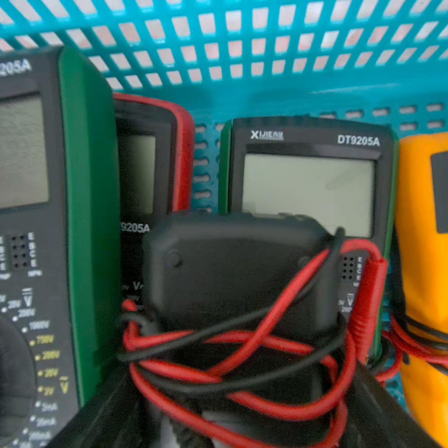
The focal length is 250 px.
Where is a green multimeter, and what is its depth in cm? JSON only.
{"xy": [299, 165], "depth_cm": 12.3}
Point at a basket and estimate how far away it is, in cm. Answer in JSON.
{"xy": [423, 66], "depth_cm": 14.0}
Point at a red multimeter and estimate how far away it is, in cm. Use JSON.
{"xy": [154, 125], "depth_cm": 11.8}
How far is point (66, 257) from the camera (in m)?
0.08
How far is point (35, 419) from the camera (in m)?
0.08
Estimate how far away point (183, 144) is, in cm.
12.1
